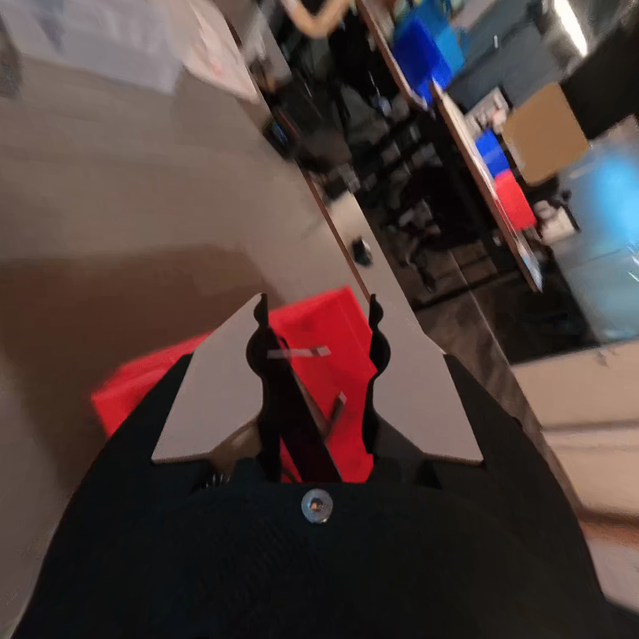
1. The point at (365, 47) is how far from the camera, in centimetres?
Its depth is about 163.4 centimetres.
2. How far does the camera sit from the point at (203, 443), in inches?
The camera is 2.6 inches from the point at (203, 443).
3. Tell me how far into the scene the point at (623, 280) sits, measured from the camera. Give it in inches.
About 109.3 inches.
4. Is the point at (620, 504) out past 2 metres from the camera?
Yes
